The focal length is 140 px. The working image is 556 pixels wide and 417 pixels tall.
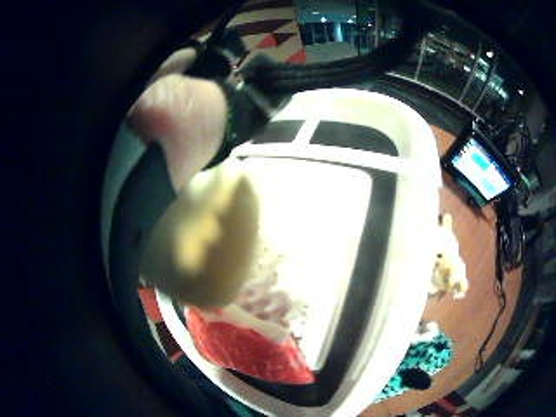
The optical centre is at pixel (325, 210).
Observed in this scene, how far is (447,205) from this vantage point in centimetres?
19.0

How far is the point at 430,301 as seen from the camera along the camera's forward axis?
0.147m

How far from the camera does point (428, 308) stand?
0.473 feet

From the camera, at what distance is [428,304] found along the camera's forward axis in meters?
0.146
